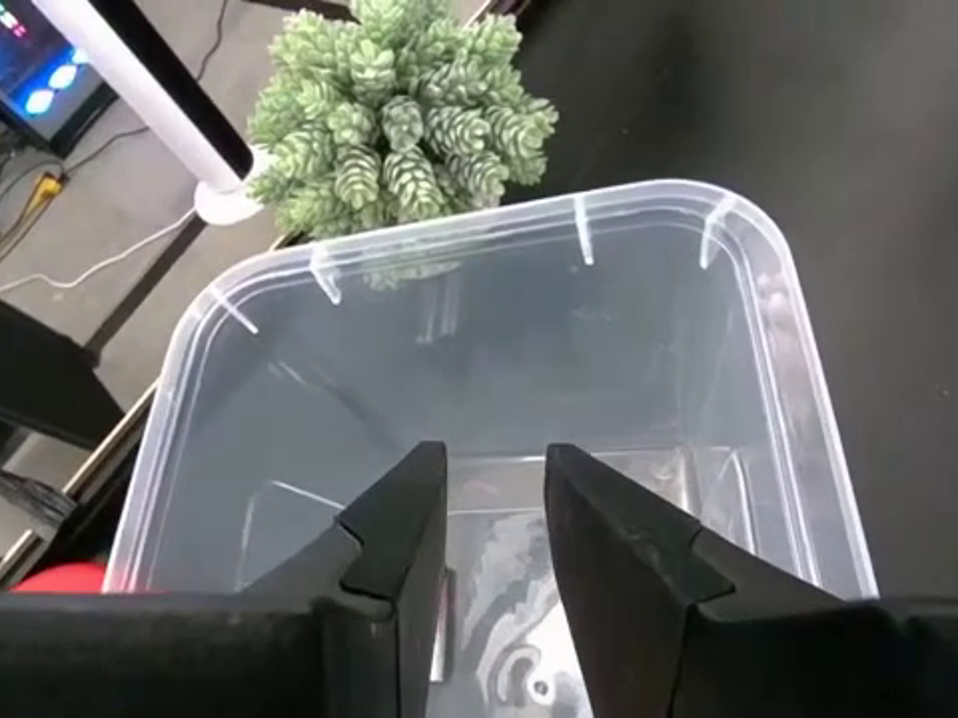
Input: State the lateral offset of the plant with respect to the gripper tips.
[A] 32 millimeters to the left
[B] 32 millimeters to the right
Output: A
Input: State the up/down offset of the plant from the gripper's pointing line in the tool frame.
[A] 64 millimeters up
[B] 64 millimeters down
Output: A
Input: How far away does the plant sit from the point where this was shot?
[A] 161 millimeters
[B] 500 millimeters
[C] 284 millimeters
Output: C
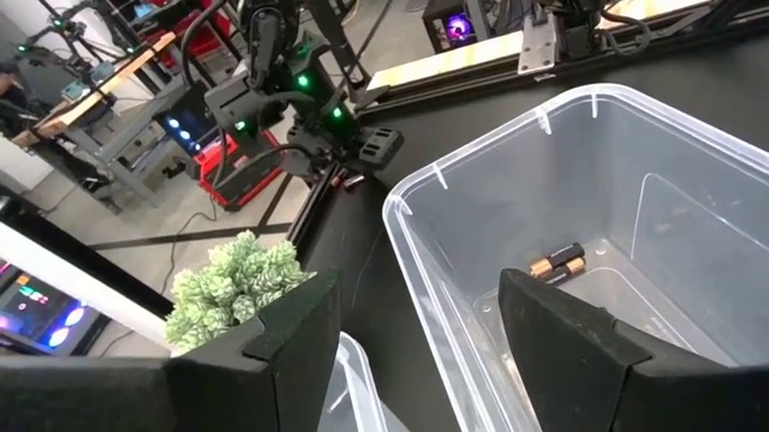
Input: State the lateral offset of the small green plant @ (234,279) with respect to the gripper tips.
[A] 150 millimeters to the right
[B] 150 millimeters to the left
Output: B
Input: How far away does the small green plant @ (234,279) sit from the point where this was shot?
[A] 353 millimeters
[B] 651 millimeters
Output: A
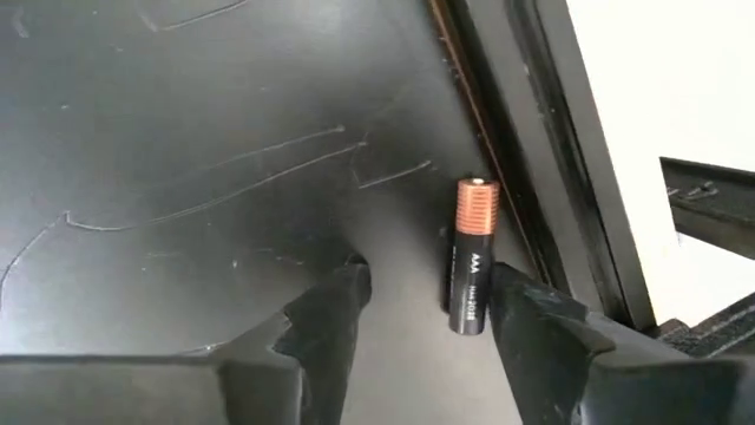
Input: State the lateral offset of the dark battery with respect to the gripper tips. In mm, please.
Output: 13 millimeters to the right
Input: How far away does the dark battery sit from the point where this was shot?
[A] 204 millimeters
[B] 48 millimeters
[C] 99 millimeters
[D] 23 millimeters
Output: C
